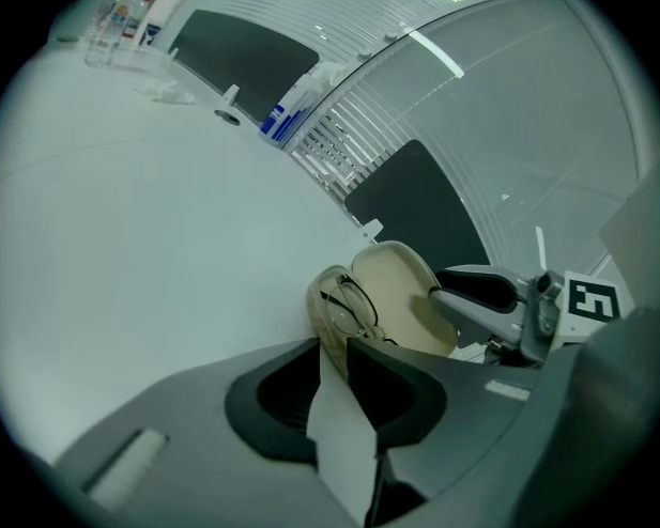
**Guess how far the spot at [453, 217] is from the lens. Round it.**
roughly 34 centimetres

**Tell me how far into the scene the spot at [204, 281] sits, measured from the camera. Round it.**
roughly 10 centimetres

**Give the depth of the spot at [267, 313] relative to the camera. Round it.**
roughly 12 centimetres

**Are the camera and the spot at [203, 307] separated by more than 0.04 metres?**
yep

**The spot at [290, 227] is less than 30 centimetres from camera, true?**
yep

